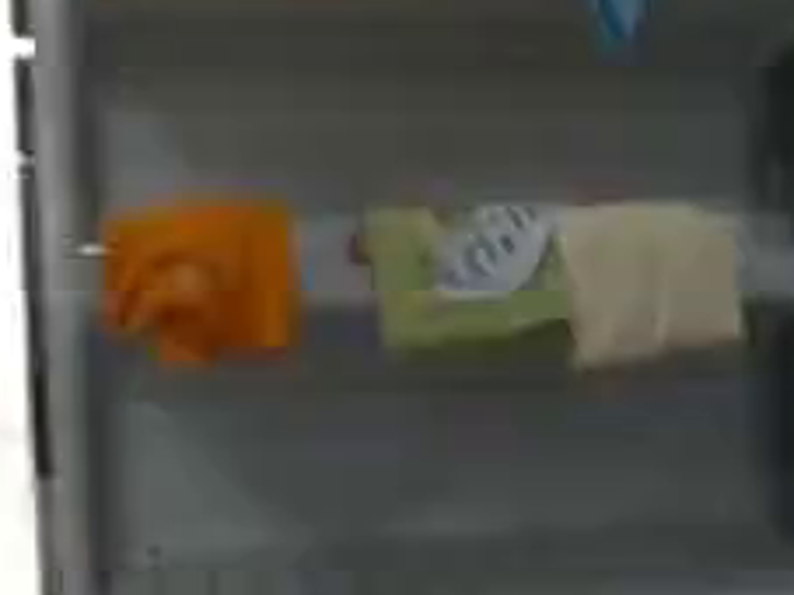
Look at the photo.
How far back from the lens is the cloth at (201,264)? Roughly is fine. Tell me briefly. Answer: About 1088 millimeters from the camera.
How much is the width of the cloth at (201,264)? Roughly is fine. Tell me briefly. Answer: 178 millimeters wide.
